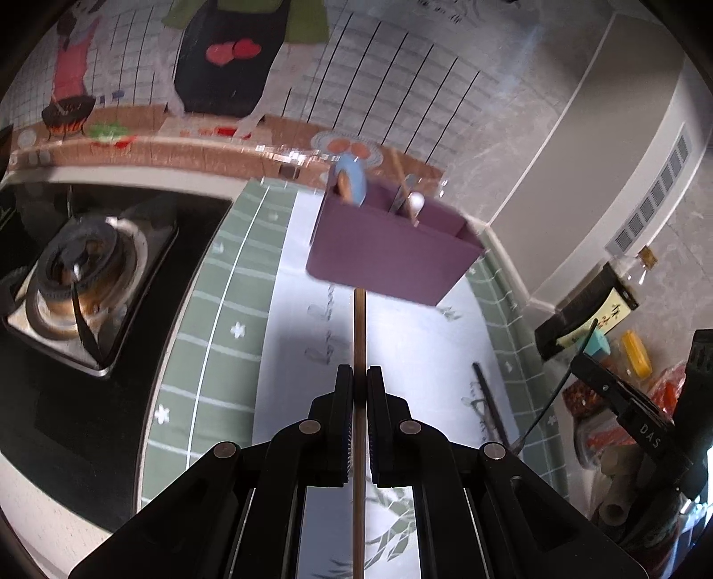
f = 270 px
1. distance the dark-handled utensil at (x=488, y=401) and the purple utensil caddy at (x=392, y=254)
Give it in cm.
Approximately 20.9 centimeters
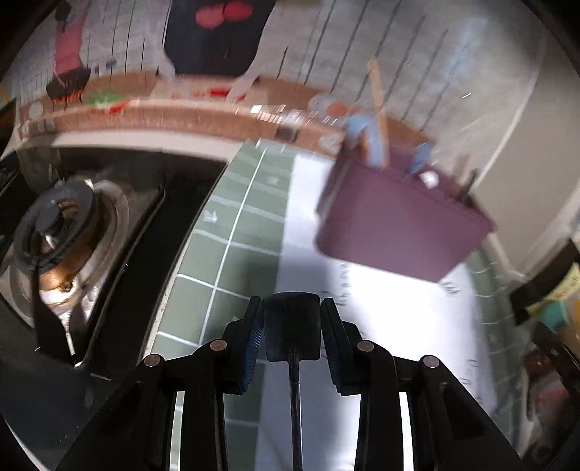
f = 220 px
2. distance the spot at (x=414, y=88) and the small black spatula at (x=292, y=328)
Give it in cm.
Approximately 36.1 centimeters
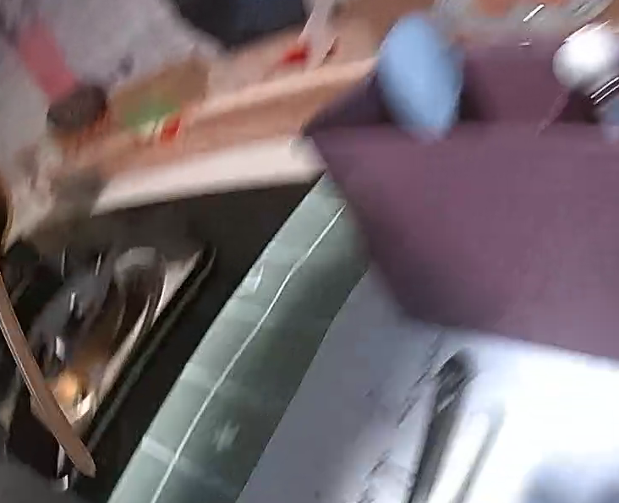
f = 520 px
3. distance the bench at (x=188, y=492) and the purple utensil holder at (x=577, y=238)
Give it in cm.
Approximately 21.3 centimeters
